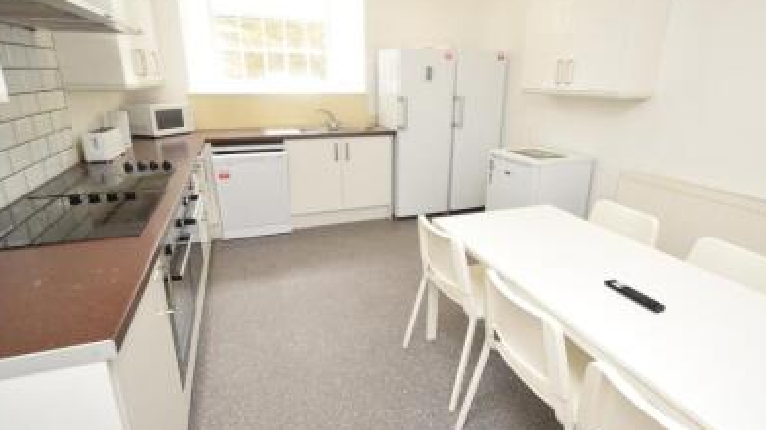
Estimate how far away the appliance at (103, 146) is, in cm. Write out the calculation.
Opposite edges: (81, 145), (125, 145)
Real span ≈ 27.0 cm
Span in pixels = 125 - 81 = 44 px
Focal length ≈ 390 px
Distance from the camera = focal length * real span / span in pixels = 390 * 27.0 / 44 = 239.3 cm
